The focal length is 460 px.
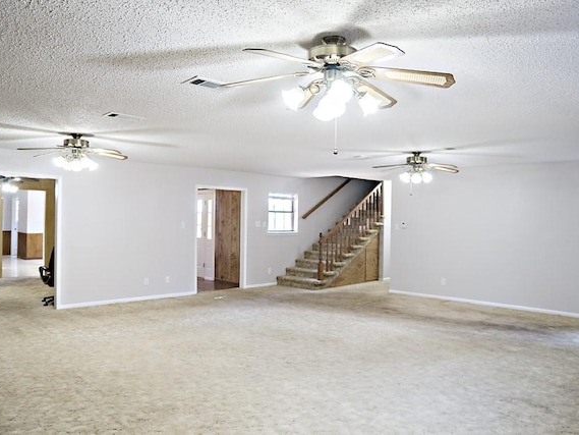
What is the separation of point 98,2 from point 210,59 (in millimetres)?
806

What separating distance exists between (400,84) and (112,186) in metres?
5.33

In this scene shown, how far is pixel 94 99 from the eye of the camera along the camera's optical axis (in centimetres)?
363

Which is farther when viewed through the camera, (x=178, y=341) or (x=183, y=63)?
(x=178, y=341)

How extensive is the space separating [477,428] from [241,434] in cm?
154

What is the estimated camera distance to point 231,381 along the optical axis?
151 inches

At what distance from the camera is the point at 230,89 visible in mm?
3291

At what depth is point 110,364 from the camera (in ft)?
13.8

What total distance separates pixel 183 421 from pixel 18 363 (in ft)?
6.84

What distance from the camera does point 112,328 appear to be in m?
5.53

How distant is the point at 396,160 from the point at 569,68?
4.34 m

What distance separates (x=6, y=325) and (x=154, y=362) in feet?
8.28

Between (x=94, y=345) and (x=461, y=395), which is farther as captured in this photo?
(x=94, y=345)

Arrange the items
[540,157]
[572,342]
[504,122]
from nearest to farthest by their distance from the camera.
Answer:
[504,122]
[572,342]
[540,157]

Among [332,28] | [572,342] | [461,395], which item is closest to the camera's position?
[332,28]

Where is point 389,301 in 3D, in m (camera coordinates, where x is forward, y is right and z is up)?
(7.83, 1.67, -1.40)

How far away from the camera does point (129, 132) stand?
16.4 feet

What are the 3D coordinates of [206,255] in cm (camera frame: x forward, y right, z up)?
(1025, -185, -83)

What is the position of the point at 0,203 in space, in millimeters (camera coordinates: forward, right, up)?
(10029, -6343, 312)

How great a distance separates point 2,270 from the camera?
35.7ft

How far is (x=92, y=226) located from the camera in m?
6.97

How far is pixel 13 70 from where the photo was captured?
2913mm

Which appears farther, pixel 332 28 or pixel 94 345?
pixel 94 345
